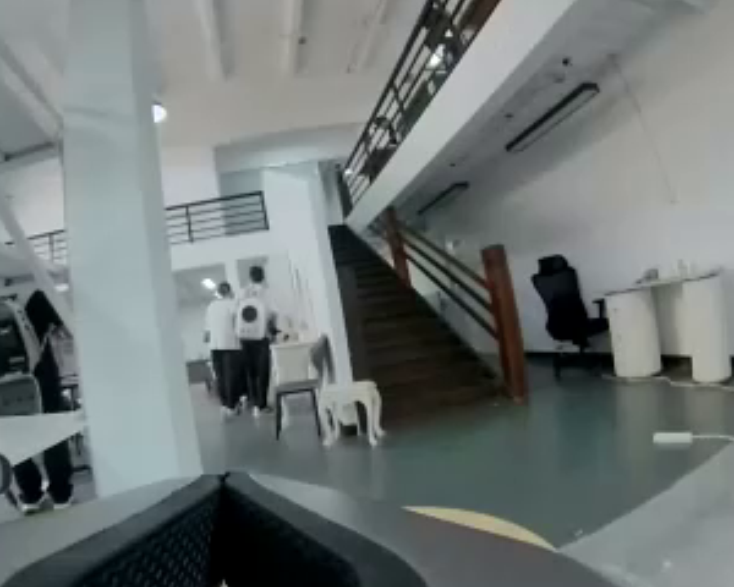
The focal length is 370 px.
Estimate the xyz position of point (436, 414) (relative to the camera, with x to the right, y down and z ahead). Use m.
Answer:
(0.614, 1.007, 3.183)

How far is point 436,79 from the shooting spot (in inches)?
157.79

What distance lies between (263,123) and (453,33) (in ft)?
15.018

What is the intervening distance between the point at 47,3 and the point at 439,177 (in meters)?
5.384

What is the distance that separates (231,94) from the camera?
653.4 cm

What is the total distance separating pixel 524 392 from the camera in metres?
3.314

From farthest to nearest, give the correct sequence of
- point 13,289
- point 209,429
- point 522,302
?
point 522,302
point 209,429
point 13,289

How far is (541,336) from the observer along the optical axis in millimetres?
4733

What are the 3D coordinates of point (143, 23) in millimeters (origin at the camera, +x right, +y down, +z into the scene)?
(-716, -985, 965)

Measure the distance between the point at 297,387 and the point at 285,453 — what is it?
62.6cm

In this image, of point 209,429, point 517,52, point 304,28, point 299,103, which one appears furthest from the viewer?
point 299,103

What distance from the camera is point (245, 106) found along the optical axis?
6.629 meters

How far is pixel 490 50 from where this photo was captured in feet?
8.777

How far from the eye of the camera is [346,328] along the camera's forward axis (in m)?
2.976

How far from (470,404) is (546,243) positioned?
216.7 cm

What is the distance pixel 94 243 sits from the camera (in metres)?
0.728

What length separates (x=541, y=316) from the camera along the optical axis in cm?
468.2

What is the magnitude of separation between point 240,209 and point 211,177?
838mm

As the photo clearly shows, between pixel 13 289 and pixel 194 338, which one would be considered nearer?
pixel 13 289

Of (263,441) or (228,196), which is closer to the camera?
(263,441)

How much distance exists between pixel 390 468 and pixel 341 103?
23.305 feet

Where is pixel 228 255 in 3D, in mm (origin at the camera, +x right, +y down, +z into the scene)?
(-2347, -666, 6065)

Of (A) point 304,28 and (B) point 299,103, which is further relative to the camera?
(B) point 299,103
